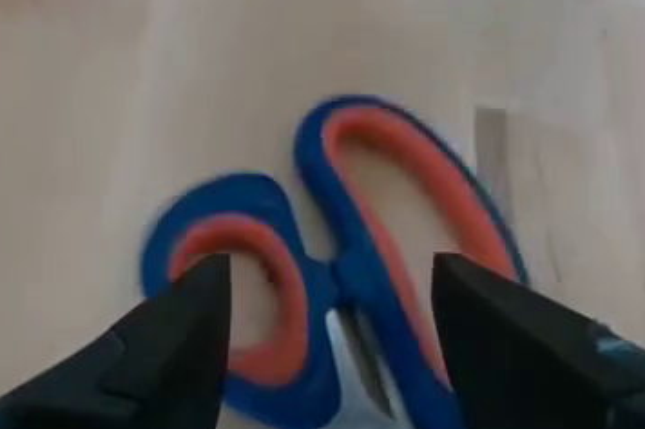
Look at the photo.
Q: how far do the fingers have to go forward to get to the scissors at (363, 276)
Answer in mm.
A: 18 millimetres
